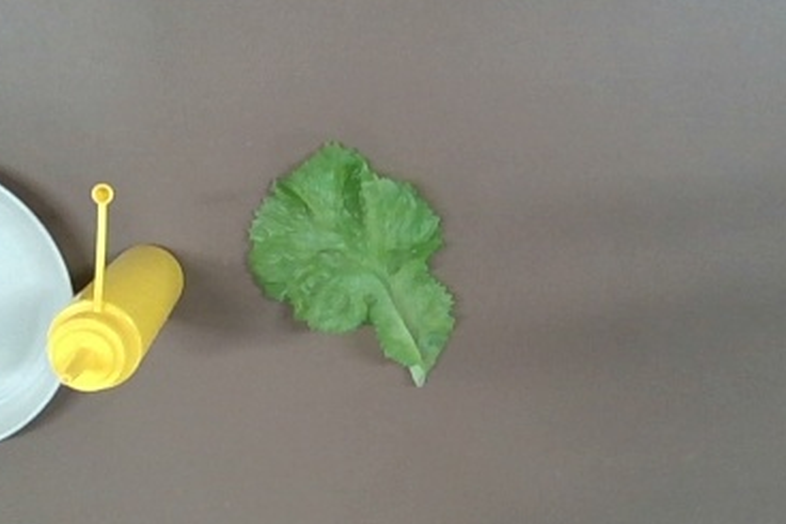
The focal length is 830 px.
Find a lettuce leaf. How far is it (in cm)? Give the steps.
Position in the image: (347, 238)
Endpoints: (264, 197), (452, 312)
Span in pixels = √((452 - 264)² + (312 - 197)²) = 220 px
True span ≈ 14.6 cm
Distance from the camera = focal length × true span / span in pixels = 830 × 14.6 / 220 = 55.1 cm
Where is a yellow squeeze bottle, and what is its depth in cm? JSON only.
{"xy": [103, 334], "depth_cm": 40.1}
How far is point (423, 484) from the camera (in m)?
0.59
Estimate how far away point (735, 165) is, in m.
0.55
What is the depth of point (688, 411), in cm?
58.5
